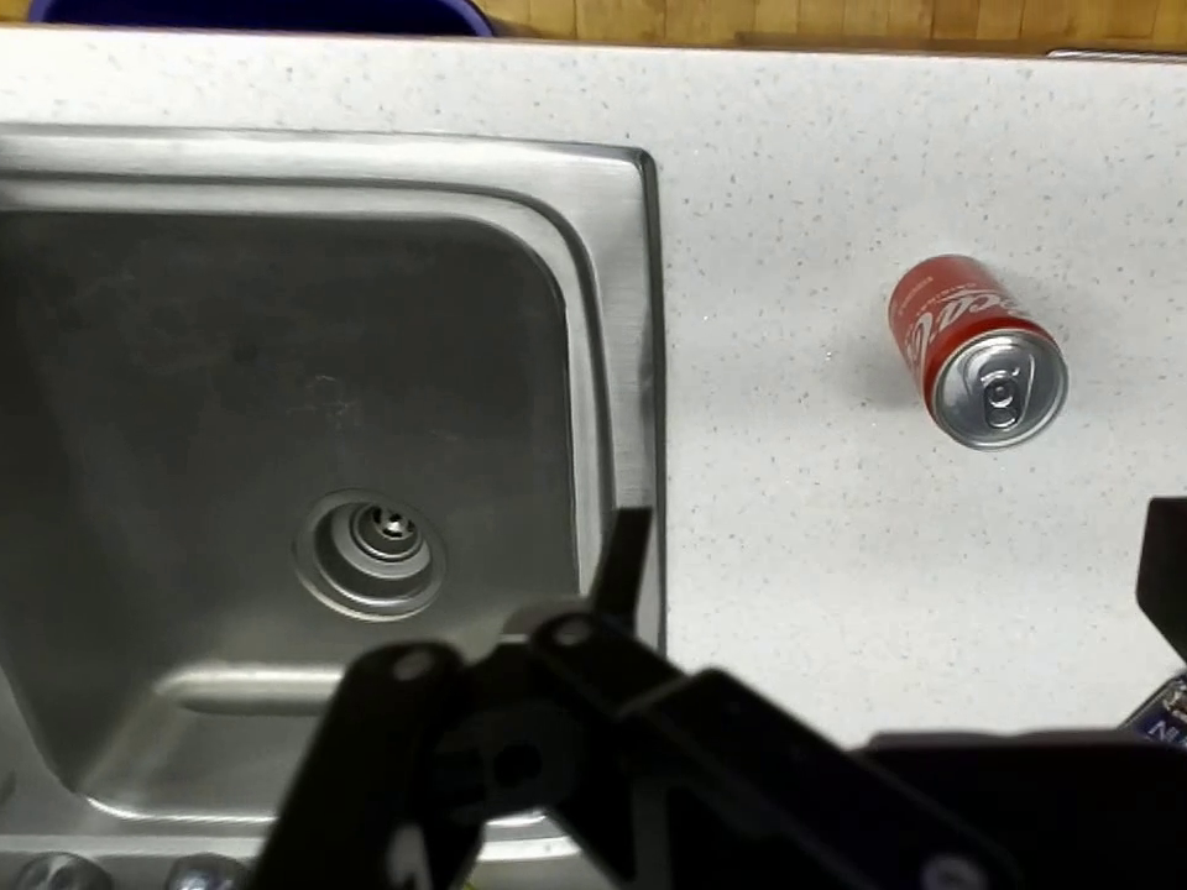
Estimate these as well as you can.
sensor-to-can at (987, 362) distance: 36.6 cm.
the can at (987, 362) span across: 5.6 cm.
